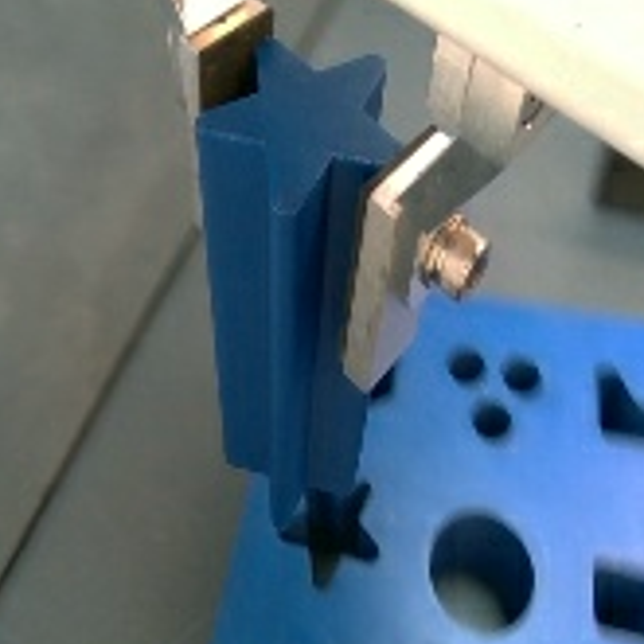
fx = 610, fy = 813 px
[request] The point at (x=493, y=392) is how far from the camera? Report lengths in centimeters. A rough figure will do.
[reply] 31 cm
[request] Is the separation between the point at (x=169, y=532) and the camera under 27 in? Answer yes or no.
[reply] yes
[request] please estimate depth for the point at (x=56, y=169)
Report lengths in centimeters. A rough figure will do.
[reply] 38 cm
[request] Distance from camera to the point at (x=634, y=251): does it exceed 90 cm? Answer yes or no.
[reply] no
